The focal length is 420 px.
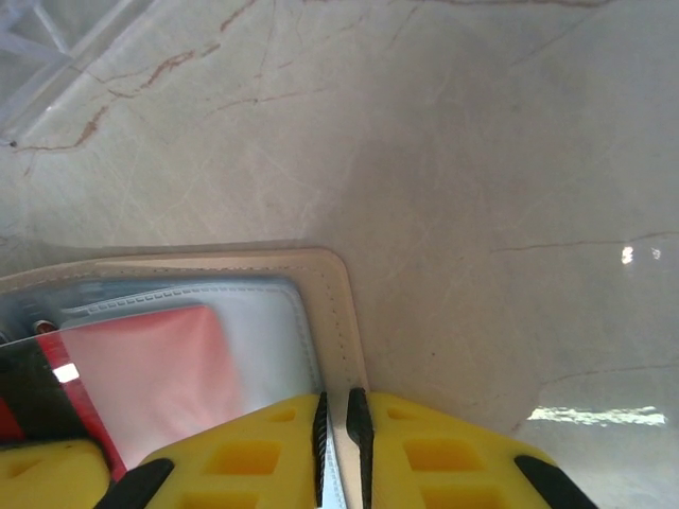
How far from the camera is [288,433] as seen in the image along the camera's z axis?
2.77 inches

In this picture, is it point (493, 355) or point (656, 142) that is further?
point (493, 355)

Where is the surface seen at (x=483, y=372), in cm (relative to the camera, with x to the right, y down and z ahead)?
(2.9, 2.3, 8.1)

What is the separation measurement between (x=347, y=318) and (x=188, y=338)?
0.128 feet

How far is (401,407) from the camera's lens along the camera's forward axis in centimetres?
8.0

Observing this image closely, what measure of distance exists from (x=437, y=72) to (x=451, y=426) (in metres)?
0.058

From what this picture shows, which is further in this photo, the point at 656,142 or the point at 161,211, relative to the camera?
the point at 161,211

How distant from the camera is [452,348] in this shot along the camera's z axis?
0.264 ft

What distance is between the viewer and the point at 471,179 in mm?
65

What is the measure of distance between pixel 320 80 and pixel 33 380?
112mm

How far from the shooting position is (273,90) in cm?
6.8

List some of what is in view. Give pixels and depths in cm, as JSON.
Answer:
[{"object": "holder", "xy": [334, 308], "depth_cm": 8.3}]

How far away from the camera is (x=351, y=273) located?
79 millimetres

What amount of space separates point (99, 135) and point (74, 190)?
0.016 metres

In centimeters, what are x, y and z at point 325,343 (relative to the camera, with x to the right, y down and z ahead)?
(-0.2, 1.8, 8.7)

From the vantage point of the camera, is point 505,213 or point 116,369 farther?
point 116,369

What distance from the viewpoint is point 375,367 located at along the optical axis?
8.8cm

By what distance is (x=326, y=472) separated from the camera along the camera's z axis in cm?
10.1
